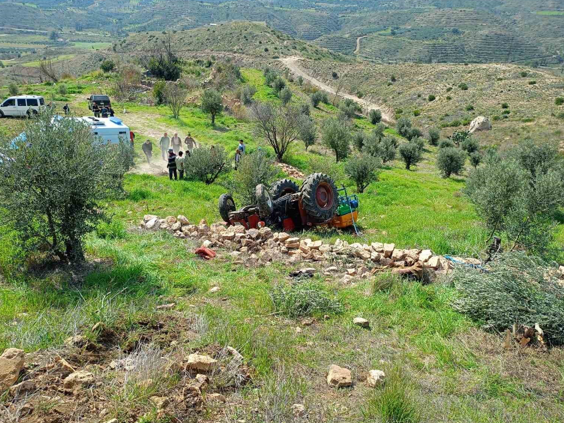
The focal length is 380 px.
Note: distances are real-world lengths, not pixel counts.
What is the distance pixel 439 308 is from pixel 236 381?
364 centimetres

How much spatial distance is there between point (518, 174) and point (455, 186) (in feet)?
46.1

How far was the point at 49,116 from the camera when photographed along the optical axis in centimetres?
609

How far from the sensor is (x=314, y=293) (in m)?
5.72

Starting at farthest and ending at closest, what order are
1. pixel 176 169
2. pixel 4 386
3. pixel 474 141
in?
pixel 474 141
pixel 176 169
pixel 4 386

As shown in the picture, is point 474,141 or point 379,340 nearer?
point 379,340

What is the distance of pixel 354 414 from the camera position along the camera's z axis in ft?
11.8

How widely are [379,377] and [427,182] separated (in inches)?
817

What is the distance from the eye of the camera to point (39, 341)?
400 cm

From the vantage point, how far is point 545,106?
48.4m

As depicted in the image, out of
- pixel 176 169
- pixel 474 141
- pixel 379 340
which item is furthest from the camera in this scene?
pixel 474 141

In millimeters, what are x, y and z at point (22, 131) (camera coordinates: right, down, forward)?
(-4205, -1300, 6221)

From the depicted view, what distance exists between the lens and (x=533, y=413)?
3757mm

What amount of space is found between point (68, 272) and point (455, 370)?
5744mm

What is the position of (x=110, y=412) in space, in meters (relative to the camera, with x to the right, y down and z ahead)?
(-1.43, 1.67, 3.22)

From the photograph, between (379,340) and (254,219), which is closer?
(379,340)

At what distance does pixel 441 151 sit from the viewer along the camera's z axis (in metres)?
28.2

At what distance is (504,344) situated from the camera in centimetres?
485

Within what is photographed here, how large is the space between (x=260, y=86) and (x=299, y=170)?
2860cm

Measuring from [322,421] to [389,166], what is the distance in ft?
84.3

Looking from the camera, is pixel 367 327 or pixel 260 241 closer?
pixel 367 327

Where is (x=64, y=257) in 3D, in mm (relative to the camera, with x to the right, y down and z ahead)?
(-3630, 770, 6442)

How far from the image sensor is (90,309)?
4.62 metres
